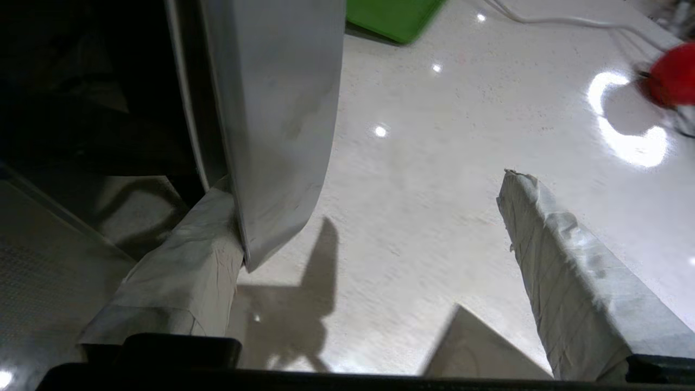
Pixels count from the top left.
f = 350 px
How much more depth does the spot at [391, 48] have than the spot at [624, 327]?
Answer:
About 32.8 cm
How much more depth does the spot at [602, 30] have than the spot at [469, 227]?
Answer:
About 16.6 cm
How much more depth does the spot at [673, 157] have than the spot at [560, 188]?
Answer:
About 5.8 cm
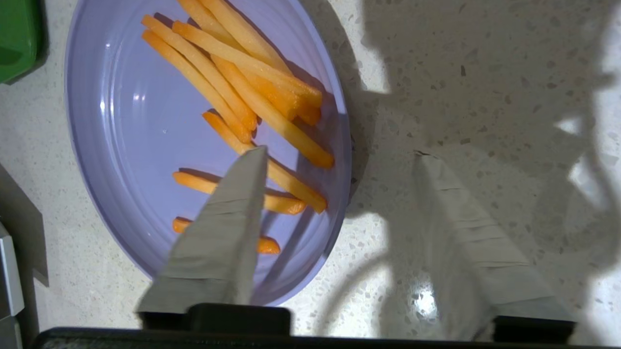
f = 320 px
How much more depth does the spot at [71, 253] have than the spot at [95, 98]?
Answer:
About 10.2 cm
